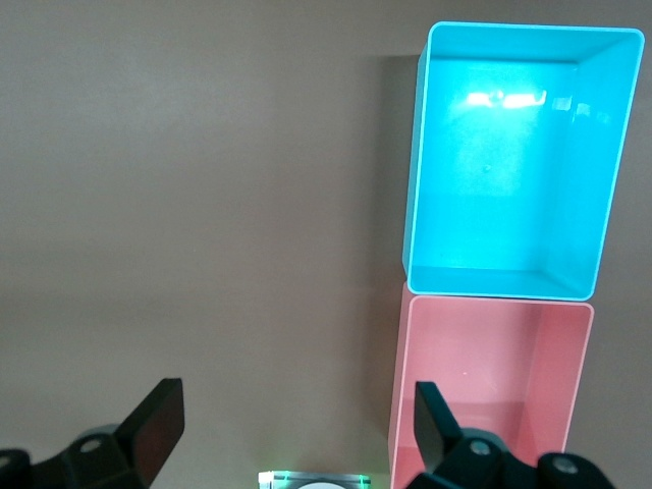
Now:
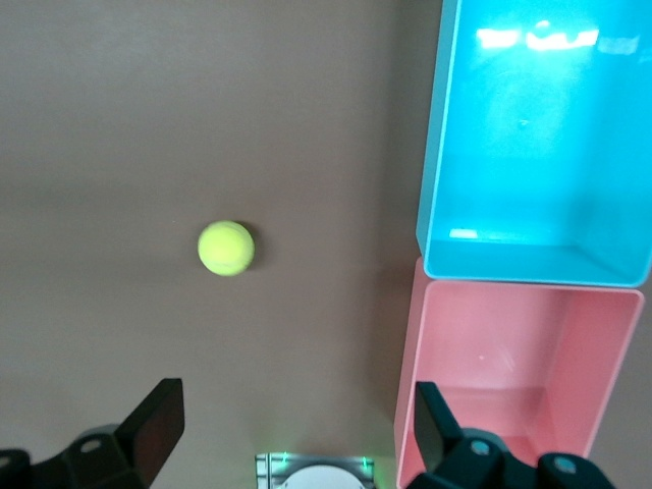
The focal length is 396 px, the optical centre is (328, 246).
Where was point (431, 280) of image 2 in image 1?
[414, 296]
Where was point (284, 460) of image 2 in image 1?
[286, 479]
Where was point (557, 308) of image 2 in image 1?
[526, 323]
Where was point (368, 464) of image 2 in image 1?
[364, 482]
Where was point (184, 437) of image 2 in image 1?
[192, 455]
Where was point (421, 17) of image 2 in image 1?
[400, 85]
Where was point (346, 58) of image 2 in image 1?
[341, 116]
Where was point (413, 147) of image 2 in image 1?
[397, 187]
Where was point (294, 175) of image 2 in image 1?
[298, 211]
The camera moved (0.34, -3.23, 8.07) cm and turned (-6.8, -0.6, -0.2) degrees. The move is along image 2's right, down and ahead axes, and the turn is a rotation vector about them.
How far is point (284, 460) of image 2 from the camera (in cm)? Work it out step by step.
In image 1: (286, 479)
Lens distortion: small
With the camera's turn undone = (286, 479) rotated by (6.8, 0.6, 0.2) degrees = (292, 419)
Shift in y = 419 - 460 = -41 px
Pixels from centre = 419 - 246 = 173 px
Depth = (focal length * move down - pixels from centre * move ahead) / shift = (396 * (-3.23) - 173 * 8.07) / (-41) = (-1279.08 - 1396.11) / (-41) = -2675.19 / (-41) = 65.2 cm
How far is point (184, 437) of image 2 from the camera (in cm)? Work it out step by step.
In image 1: (192, 455)
Lens distortion: small
With the camera's turn undone = (192, 455) rotated by (6.8, 0.6, 0.2) degrees = (203, 397)
Shift in y = 397 - 437 = -40 px
Pixels from centre = 397 - 246 = 151 px
Depth = (focal length * move down - pixels from centre * move ahead) / shift = (396 * (-3.23) - 151 * 8.07) / (-40) = (-1279.08 - 1218.57) / (-40) = -2497.65 / (-40) = 62.4 cm
